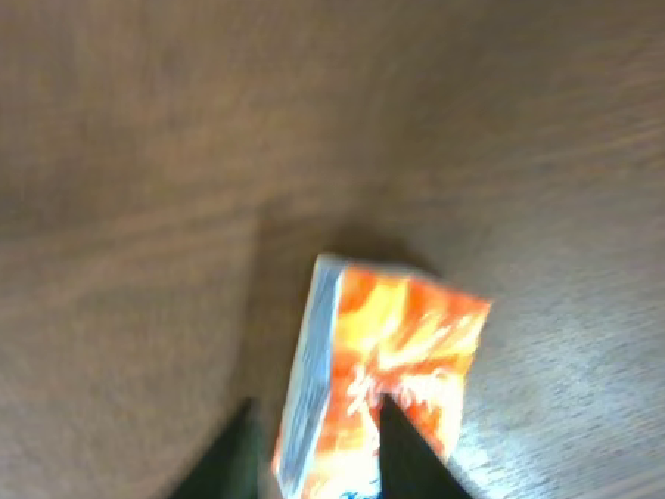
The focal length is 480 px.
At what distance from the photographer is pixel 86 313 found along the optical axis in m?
0.140

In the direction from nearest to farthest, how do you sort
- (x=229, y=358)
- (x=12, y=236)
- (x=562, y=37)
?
(x=12, y=236) → (x=229, y=358) → (x=562, y=37)

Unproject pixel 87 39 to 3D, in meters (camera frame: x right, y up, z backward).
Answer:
(-0.069, 0.059, -0.133)

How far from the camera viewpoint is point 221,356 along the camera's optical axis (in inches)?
6.03

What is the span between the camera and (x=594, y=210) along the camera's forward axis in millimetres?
190

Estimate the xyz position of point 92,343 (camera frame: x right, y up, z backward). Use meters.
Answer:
(-0.072, -0.028, -0.141)

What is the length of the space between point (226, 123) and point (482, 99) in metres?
0.090

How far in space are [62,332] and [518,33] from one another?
0.595ft

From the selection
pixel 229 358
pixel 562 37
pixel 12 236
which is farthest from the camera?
pixel 562 37

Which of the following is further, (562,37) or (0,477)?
(562,37)

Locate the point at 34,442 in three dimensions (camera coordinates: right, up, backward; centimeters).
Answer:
(-8.9, -5.7, -14.0)

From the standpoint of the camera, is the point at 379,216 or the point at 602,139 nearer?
the point at 379,216

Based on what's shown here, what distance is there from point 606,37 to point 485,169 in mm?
72

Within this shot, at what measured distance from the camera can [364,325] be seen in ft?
0.435

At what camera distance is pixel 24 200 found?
0.434 ft

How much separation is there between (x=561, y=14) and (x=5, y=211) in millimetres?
197

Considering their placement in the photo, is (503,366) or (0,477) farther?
(503,366)

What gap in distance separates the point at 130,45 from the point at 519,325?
0.165m

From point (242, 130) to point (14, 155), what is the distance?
6.4cm

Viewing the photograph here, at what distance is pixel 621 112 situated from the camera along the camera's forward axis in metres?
0.189

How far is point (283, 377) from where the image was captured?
0.524 ft

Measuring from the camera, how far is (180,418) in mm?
152

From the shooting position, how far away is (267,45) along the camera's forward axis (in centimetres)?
14.7
